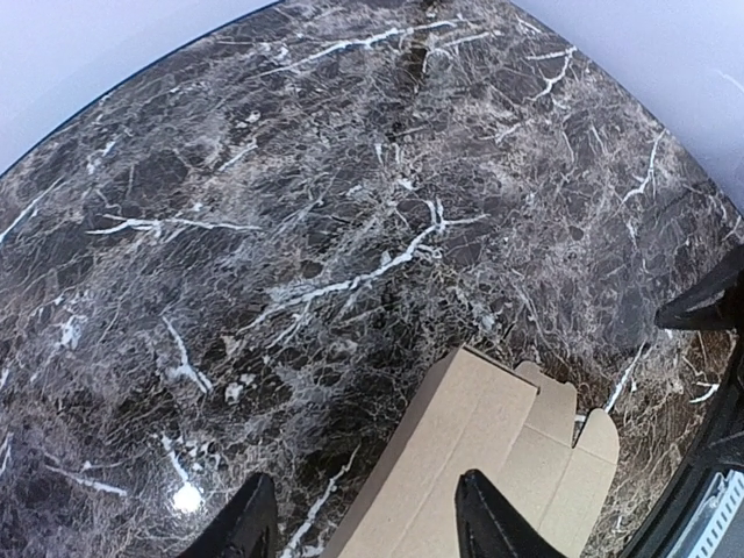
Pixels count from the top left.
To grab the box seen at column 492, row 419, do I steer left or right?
For the box seen at column 492, row 419, it's right.
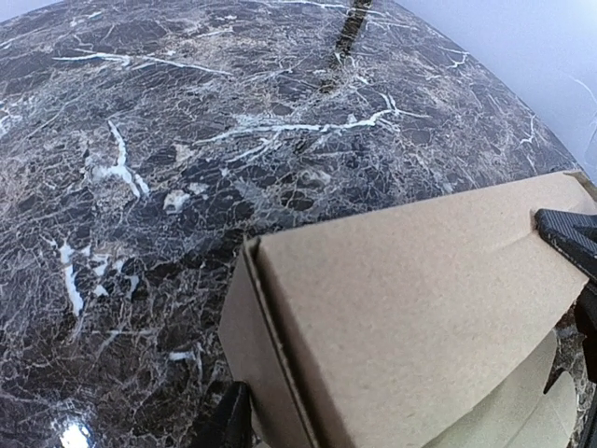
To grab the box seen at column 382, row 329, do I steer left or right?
For the box seen at column 382, row 329, it's right.
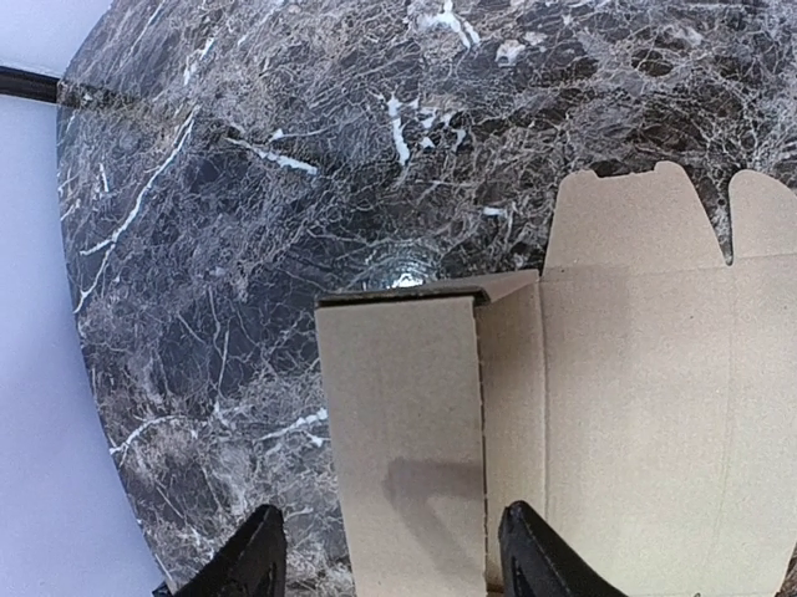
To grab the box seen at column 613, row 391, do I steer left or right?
For the box seen at column 613, row 391, it's right.
